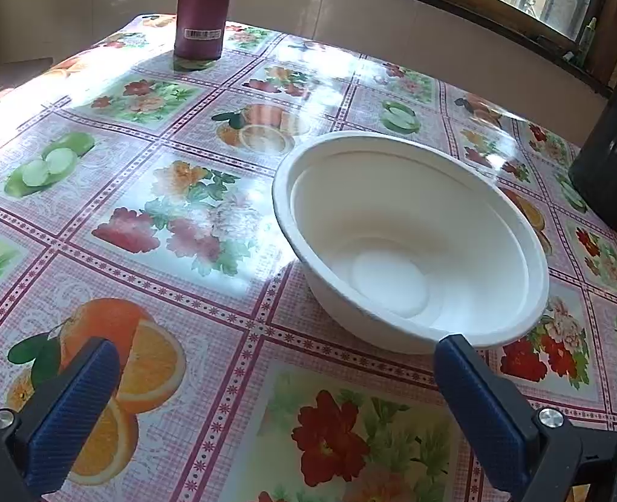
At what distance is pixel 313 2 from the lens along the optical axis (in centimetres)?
96.2

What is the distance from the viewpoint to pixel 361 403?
160mm

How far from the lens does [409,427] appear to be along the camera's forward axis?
0.509 ft

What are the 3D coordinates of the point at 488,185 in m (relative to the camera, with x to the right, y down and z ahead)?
(0.114, -0.039, 0.212)

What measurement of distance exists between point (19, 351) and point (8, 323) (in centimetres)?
1.8

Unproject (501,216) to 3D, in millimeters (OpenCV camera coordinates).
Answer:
(118, -19, 205)

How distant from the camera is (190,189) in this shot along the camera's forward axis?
231mm

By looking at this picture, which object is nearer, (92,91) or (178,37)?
(92,91)

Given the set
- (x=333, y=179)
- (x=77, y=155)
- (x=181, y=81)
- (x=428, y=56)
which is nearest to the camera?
(x=333, y=179)

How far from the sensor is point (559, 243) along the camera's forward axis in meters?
0.30

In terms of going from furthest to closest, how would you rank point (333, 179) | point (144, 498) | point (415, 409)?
point (333, 179), point (415, 409), point (144, 498)

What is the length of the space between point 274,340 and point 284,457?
2.22 inches

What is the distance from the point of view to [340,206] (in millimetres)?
211

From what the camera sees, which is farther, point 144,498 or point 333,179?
point 333,179

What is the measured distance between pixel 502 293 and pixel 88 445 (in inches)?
8.24

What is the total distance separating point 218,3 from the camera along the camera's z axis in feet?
1.16

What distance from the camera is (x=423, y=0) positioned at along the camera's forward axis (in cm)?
90.1

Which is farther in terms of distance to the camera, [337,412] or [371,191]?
[371,191]

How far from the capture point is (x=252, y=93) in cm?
34.7

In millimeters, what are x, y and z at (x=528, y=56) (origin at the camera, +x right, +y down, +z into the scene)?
(728, -605, 932)

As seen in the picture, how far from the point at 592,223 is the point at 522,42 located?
35.62 inches

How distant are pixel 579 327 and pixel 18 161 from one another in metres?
0.44

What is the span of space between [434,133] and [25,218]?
0.39 metres
